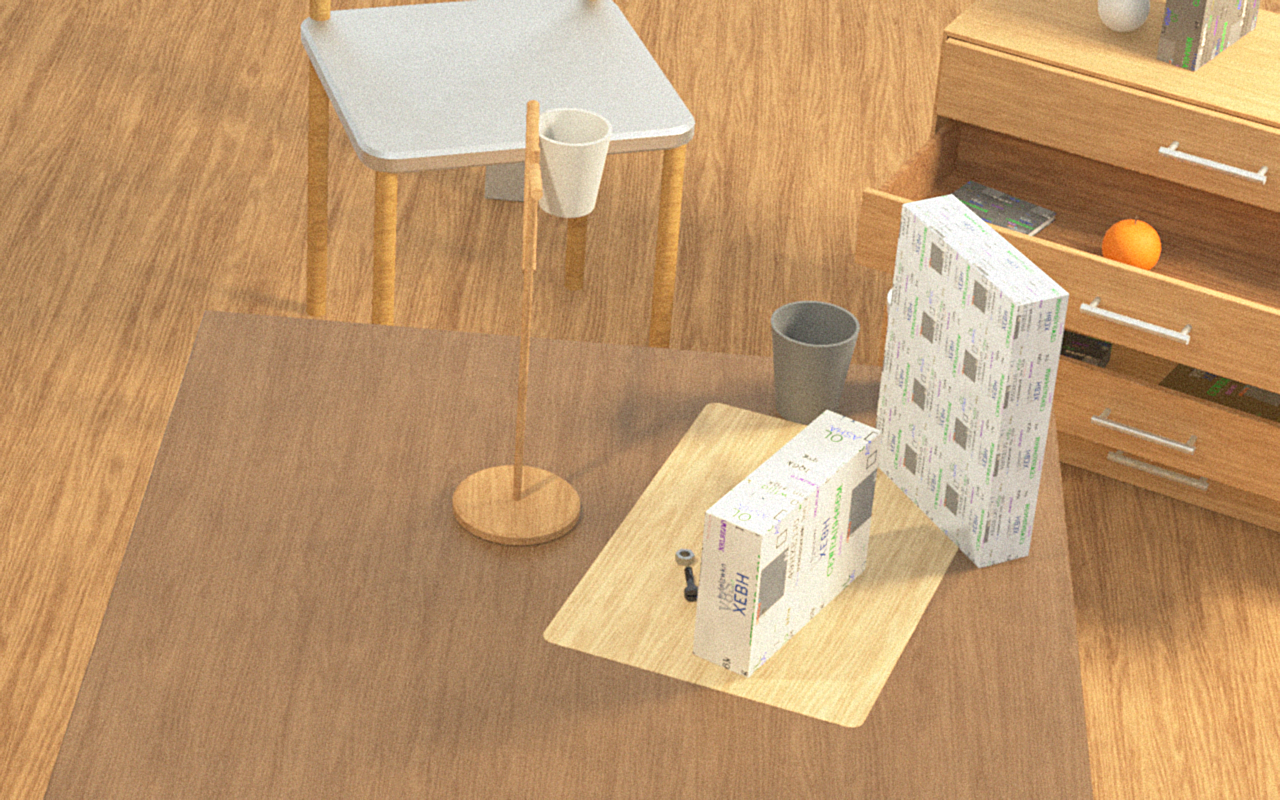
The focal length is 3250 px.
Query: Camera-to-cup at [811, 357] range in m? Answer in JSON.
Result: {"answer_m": 3.21}
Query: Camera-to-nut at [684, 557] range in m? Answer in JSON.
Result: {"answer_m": 3.04}
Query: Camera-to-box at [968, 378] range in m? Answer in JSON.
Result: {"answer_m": 3.02}
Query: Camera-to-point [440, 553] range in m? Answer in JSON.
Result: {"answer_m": 3.03}
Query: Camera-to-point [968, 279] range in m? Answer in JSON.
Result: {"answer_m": 2.98}
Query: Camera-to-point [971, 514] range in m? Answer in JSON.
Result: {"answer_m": 3.06}
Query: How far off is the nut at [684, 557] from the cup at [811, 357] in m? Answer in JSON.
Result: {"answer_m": 0.28}
